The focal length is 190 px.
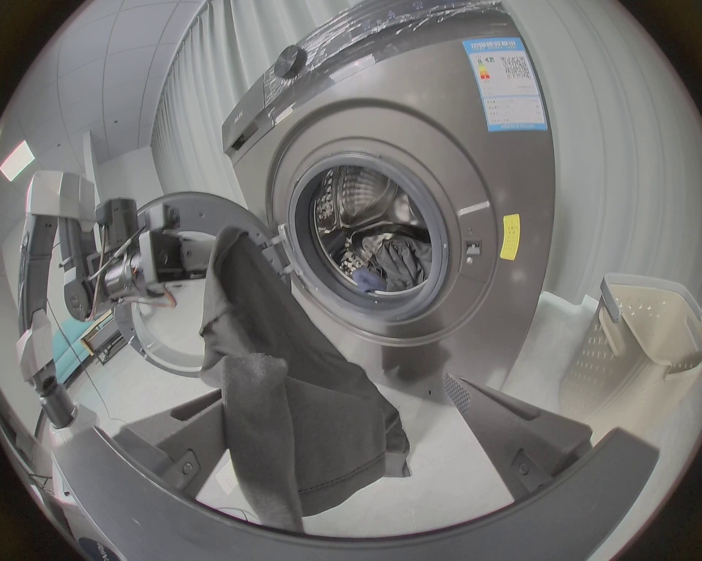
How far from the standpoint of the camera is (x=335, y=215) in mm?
677

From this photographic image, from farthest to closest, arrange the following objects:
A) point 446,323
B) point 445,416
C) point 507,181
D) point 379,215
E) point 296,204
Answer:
point 379,215, point 445,416, point 296,204, point 446,323, point 507,181

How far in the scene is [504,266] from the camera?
0.20 metres

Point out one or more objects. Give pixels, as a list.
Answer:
- garment (293, 409)

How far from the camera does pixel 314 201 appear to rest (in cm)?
39.3

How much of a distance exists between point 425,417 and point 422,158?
590 millimetres

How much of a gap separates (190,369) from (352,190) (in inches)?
26.14

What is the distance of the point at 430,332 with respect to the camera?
340mm

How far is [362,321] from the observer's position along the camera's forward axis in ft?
1.44

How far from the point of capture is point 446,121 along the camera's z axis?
0.519 ft

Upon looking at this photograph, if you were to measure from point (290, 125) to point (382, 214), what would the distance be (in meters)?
0.38

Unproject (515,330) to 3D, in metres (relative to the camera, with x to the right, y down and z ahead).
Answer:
(0.254, 0.078, 0.232)

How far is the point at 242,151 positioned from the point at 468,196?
0.46 m

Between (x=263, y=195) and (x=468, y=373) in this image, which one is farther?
(x=263, y=195)

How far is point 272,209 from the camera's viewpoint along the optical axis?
16.15 inches

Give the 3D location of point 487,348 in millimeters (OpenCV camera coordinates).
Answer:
(237, 119, 277)

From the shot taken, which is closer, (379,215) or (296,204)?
(296,204)

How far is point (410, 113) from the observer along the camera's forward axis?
174 mm
